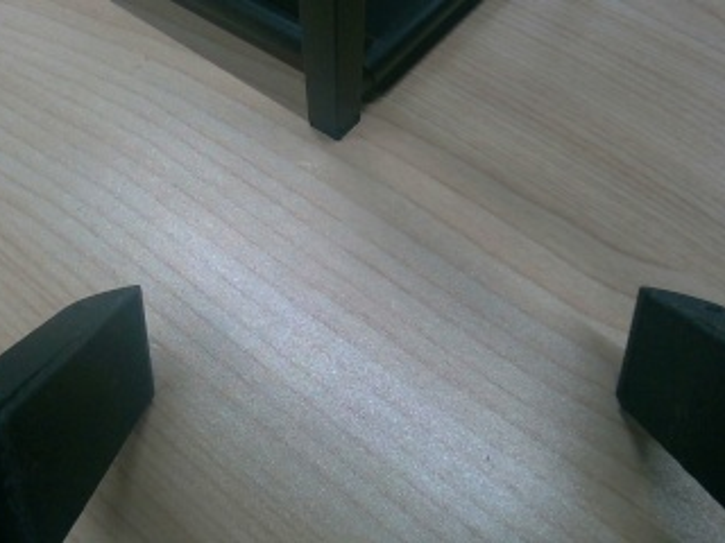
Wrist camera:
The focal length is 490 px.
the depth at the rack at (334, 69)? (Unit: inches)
The camera is 4.6 inches from the rack at (334, 69).
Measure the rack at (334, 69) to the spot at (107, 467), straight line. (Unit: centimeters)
Approximately 9.5 centimeters.
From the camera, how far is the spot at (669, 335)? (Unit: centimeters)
About 7.8 centimeters.
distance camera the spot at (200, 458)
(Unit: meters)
0.098 meters from the camera.
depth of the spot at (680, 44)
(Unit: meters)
I'd estimate 0.159 meters.
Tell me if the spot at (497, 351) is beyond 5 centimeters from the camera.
Yes.
